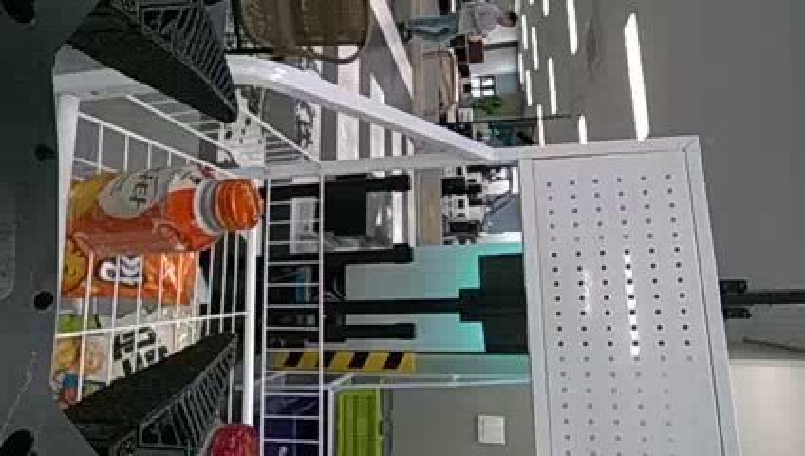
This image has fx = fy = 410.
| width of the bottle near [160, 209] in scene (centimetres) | 5.9 |
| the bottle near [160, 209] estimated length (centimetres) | 13.5 |
